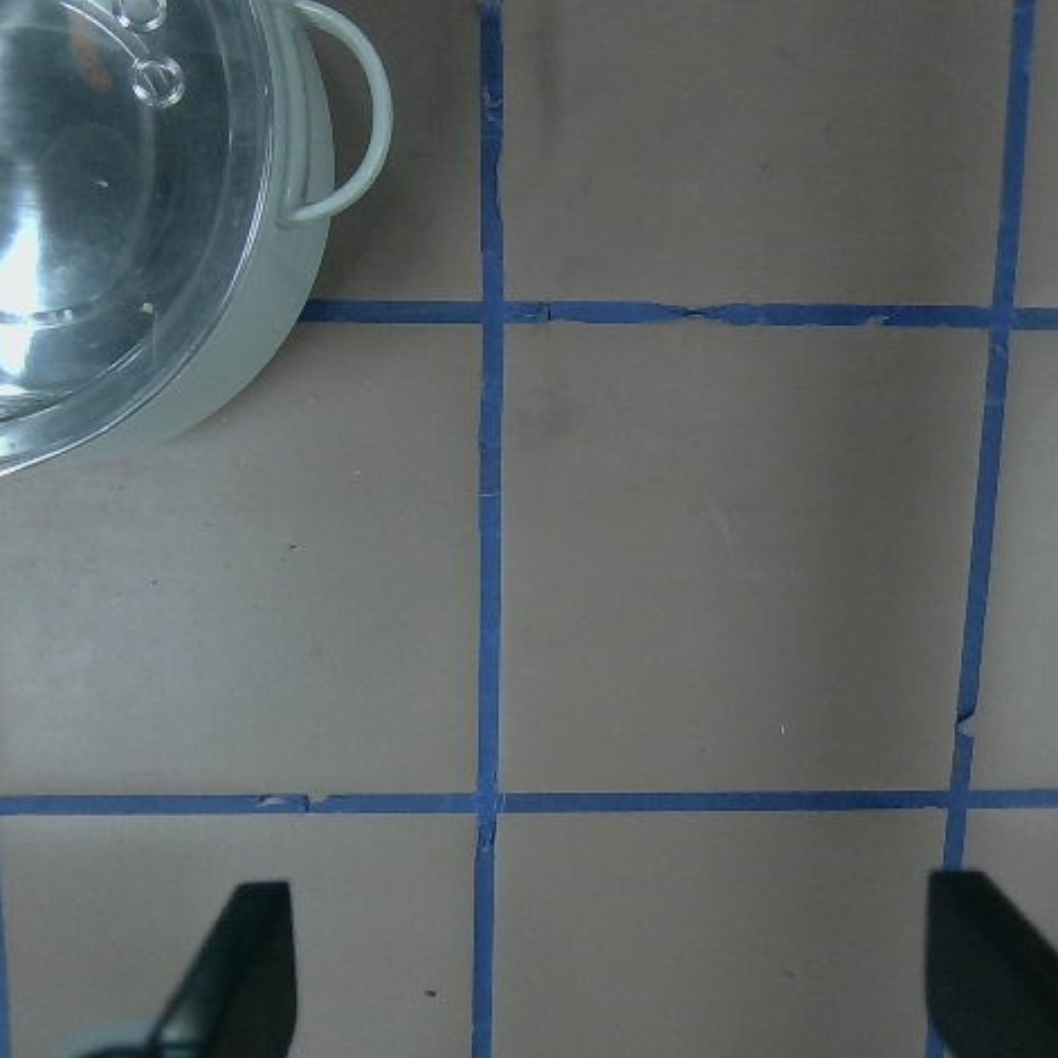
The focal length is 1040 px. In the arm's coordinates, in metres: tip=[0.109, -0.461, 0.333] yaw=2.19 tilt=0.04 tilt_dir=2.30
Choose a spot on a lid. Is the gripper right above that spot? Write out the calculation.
Lid: pixel (39, 156)
Spot straight below the gripper: (527, 567)
Offset right in the image ~ -0.194 m
Offset up in the image ~ 0.179 m
Image right, in the arm's axes = (cos(yaw), sin(yaw)) = (cos(2.19), sin(2.19)) = (-0.580, 0.814)
Image up, in the arm's axes = (-sin(yaw), cos(yaw)) = (-0.814, -0.580)
Move = offset right * image right + offset up * image up = -0.194 * (-0.580, 0.814) + 0.179 * (-0.814, -0.580) = (-0.033, -0.262) m
New position = tip + move = (0.109, -0.461) + (-0.033, -0.262) = (0.076, -0.723) m
Distance to move = sqrt((-0.033)**2 + (-0.262)**2) = 0.264 m
Lined up (within 0.02 m)? 0.264 >= 0.02, so no
